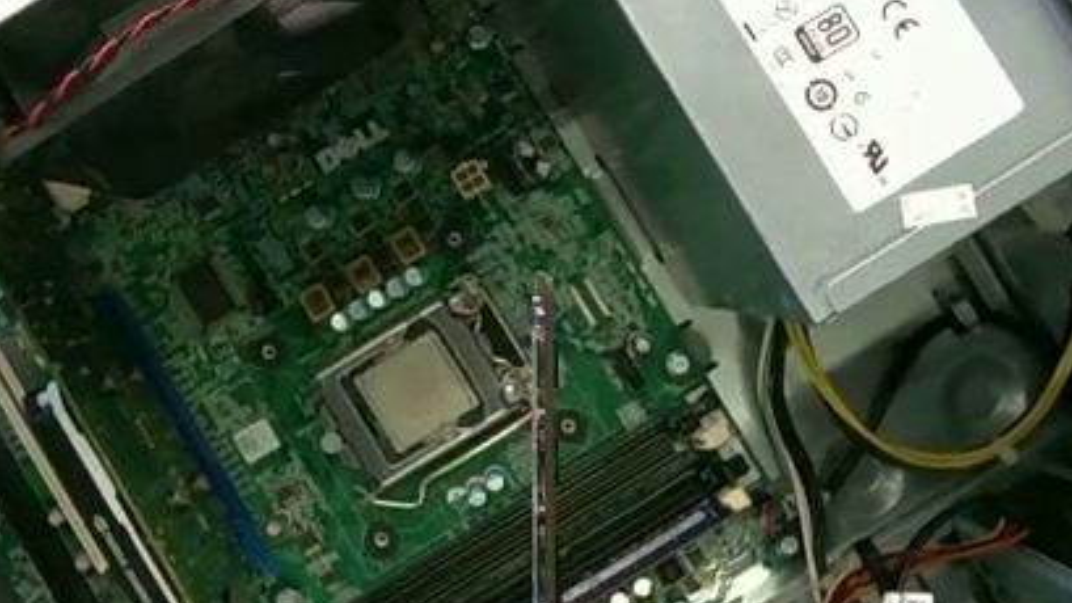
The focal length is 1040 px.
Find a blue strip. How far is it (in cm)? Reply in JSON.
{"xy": [108, 300], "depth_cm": 35.2}
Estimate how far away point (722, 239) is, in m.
0.255
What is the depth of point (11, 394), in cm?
34.5
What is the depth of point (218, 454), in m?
0.357
